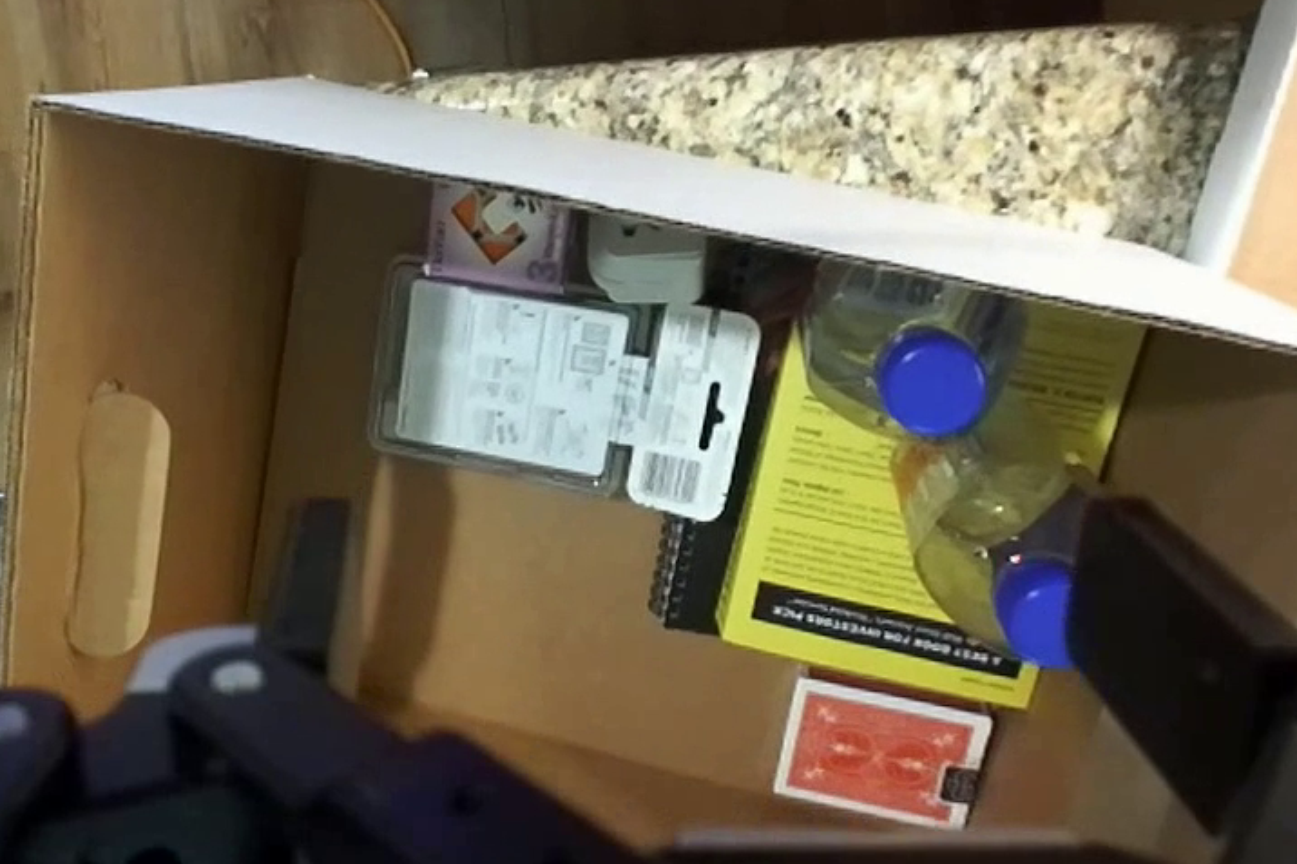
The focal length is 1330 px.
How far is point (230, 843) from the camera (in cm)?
11.5
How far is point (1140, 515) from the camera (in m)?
0.150
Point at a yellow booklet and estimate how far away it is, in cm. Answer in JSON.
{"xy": [828, 604], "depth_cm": 60.5}
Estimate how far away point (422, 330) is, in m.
0.625
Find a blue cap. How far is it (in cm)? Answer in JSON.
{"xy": [926, 368], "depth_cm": 39.5}
